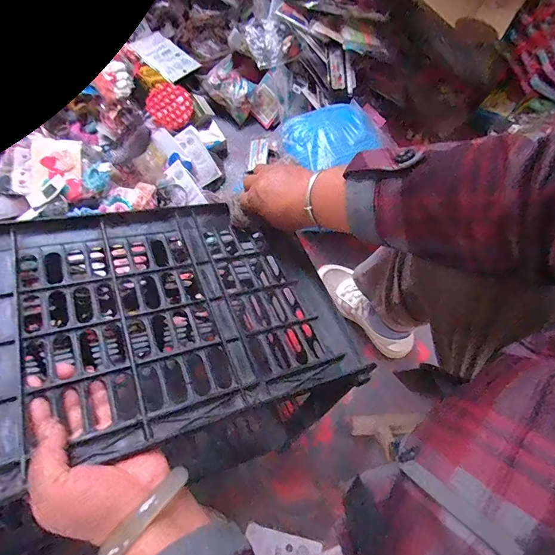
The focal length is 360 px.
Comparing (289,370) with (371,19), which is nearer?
(289,370)

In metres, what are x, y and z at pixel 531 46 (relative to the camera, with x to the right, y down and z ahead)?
(0.589, -0.537, 0.841)

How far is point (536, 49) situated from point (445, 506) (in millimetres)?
1046

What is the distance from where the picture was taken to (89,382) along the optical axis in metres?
0.320

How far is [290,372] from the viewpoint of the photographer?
1.216 feet

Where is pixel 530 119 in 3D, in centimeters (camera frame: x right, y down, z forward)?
(59.2, -37.0, 84.9)

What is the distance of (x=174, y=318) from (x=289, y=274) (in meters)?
0.147

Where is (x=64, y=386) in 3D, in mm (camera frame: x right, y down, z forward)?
(-184, 94, 313)

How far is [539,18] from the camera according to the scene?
2.744 feet

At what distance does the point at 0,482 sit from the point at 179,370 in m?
0.147

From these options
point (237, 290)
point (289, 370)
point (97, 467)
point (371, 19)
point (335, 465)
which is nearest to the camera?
point (97, 467)

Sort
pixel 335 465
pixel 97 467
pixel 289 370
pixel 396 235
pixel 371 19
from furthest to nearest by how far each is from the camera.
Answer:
pixel 371 19 > pixel 335 465 > pixel 289 370 > pixel 396 235 > pixel 97 467

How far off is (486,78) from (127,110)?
0.898 m

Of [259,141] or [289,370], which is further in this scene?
[259,141]

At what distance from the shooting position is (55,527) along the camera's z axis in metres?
0.236

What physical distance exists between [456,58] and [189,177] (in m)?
0.749

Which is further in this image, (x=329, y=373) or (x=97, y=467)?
(x=329, y=373)

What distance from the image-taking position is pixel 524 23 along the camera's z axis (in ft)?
2.756

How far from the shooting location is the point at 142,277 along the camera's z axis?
0.399 metres

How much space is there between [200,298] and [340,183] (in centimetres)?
19.0

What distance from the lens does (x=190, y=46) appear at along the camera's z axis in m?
0.914

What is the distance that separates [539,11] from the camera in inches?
32.84

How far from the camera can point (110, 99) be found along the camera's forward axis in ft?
2.732
